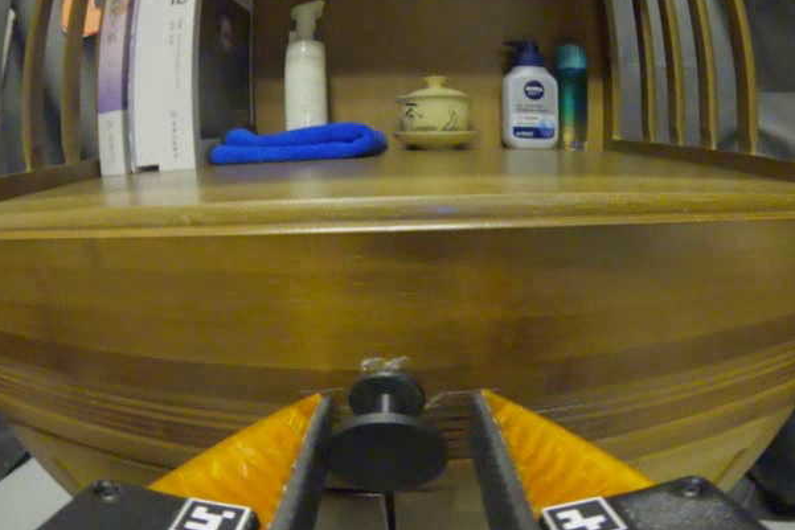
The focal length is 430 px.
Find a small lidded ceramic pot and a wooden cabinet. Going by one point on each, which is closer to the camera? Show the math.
Small lidded ceramic pot: pixel (434, 110), depth: about 39.5 cm
Wooden cabinet: pixel (396, 307), depth: about 13.6 cm
Comparison: 13.6 < 39.5
Closer to the camera: wooden cabinet
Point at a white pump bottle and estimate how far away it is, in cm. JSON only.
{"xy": [529, 98], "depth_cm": 43.1}
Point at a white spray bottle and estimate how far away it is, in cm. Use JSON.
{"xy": [307, 72], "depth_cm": 41.4}
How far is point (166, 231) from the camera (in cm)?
13.2
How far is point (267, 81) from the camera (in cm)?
45.7
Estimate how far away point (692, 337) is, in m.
0.143
